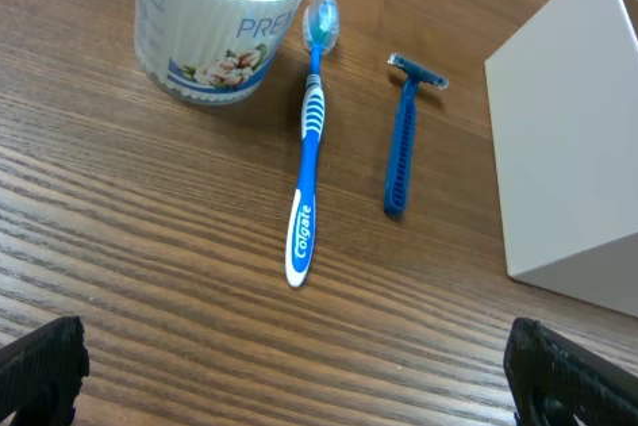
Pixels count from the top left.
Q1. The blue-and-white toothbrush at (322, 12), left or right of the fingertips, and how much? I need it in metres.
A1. About 0.015 metres right, I think.

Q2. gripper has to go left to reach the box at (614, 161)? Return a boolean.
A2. false

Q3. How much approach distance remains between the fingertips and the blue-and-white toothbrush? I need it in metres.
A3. Something like 0.222 metres.

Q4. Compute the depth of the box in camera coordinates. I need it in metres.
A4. It's 0.215 metres away.

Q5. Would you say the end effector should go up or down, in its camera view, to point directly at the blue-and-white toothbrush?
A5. I'd say up.

